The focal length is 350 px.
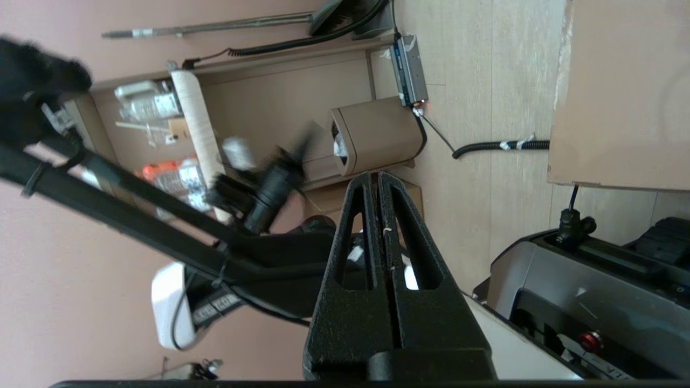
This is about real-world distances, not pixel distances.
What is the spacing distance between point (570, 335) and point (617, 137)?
1.001ft

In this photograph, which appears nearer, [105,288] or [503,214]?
[503,214]

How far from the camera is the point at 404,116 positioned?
1.311 m

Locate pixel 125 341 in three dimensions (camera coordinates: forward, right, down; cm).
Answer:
(150.6, -96.1, 63.3)

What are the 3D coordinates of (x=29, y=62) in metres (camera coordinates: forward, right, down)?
(0.195, -0.178, -0.075)

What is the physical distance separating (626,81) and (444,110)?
0.709 metres

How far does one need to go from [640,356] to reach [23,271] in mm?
1833

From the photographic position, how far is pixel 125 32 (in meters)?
1.212

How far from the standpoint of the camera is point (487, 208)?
107.6cm

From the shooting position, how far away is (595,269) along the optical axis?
1.541ft

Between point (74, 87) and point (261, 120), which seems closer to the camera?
point (74, 87)

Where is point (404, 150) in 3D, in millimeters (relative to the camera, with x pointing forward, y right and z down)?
(1315, 214, -168)

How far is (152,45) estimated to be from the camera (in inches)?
49.34

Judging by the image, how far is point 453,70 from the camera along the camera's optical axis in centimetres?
105.7

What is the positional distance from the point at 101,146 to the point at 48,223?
0.429 metres

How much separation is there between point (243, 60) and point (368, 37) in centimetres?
53.0

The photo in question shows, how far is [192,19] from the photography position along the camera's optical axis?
4.204ft

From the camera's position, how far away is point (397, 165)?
1.403 metres

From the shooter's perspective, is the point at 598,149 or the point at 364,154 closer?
the point at 598,149

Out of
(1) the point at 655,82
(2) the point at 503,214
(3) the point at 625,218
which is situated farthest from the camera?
(2) the point at 503,214

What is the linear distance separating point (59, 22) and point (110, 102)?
310 millimetres

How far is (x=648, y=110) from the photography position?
0.433 m

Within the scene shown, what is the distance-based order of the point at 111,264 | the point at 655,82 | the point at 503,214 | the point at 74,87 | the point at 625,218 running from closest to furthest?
the point at 74,87 → the point at 655,82 → the point at 625,218 → the point at 503,214 → the point at 111,264
